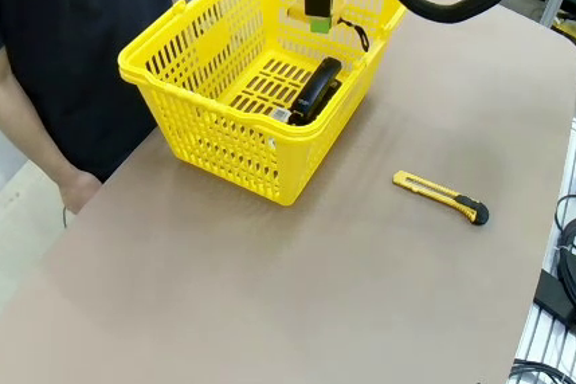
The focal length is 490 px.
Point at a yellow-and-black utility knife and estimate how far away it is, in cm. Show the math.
Pixel: (471, 208)
Edges: (396, 171), (488, 218)
Size in pixels = √((488 - 396)² + (218 - 171)²) = 103 px
True size ≈ 14.5 cm
Depth = focal length × true size / size in pixels = 490 × 14.5 / 103 = 69.0 cm
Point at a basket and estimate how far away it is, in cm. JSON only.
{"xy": [223, 61], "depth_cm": 67.7}
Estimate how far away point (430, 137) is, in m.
0.720
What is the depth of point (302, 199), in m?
0.649
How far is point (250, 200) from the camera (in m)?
0.644
